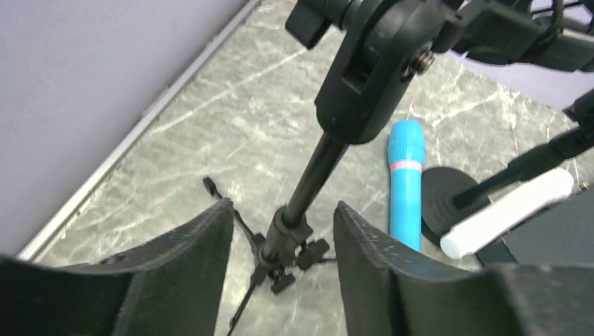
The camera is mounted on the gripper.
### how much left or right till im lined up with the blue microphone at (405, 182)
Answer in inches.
right: 5.2 in

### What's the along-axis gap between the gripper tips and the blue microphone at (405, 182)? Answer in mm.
around 129 mm

